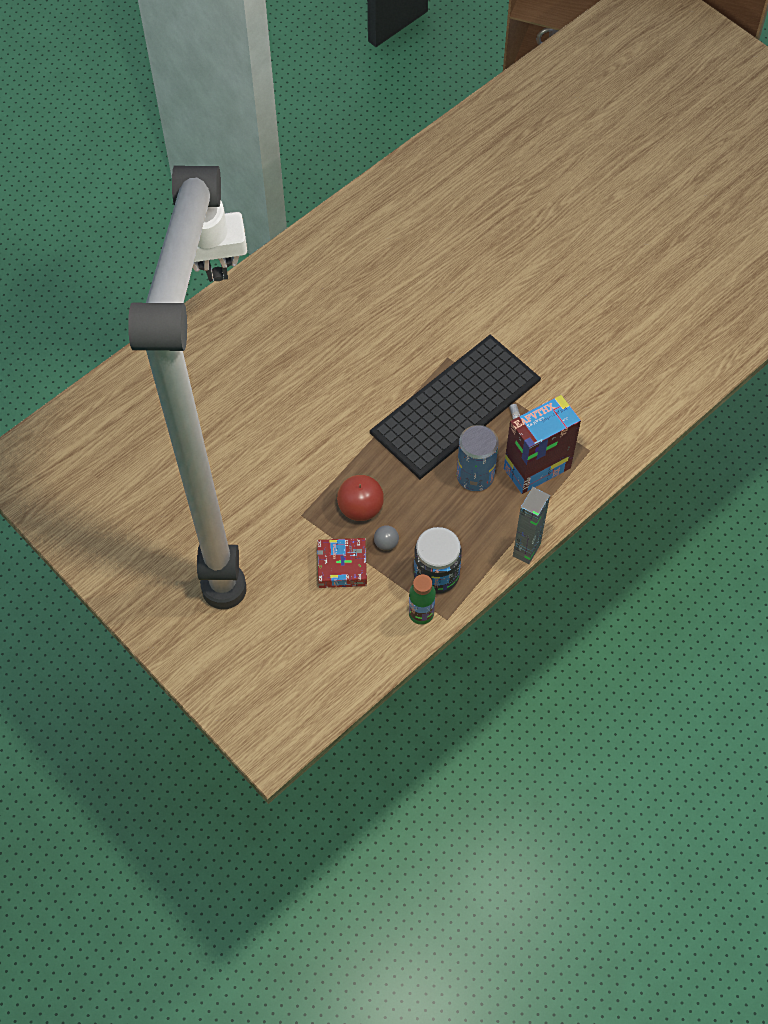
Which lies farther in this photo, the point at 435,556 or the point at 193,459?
the point at 435,556

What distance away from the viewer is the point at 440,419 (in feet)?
8.873

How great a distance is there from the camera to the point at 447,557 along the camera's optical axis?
2478 millimetres

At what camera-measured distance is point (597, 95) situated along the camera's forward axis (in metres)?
3.081

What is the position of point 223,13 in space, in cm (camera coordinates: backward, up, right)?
(-317.9, 103.9, -33.4)

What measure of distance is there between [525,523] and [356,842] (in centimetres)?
103.9

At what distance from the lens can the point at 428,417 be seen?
106.56 inches

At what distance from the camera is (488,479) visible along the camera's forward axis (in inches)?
103.43

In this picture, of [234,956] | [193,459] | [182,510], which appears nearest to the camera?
[193,459]

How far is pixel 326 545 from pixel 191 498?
409 millimetres

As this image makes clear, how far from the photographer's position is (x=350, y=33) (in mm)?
4287

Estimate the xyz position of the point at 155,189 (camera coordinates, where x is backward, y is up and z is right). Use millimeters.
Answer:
(-4028, 852, -603)

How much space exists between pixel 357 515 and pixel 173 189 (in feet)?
2.275

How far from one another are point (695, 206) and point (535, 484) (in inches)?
27.81

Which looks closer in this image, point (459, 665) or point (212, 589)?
point (212, 589)

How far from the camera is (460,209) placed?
2947 millimetres

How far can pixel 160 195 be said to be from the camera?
4.019 m
